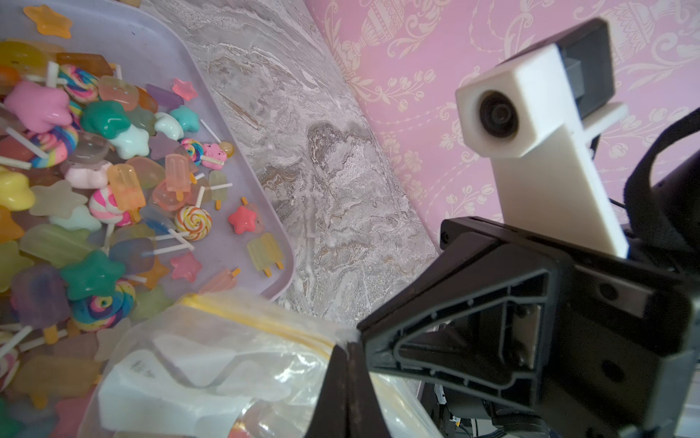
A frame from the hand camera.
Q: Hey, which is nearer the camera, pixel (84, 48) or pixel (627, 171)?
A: pixel (84, 48)
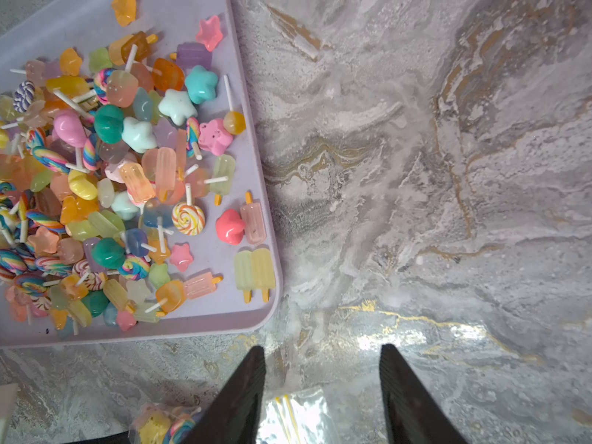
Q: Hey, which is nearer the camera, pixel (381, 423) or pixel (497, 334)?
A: pixel (497, 334)
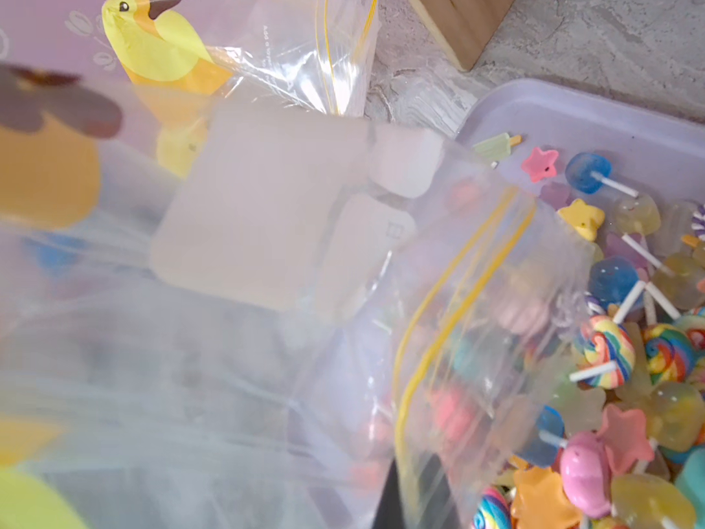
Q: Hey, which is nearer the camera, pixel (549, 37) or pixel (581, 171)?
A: pixel (581, 171)
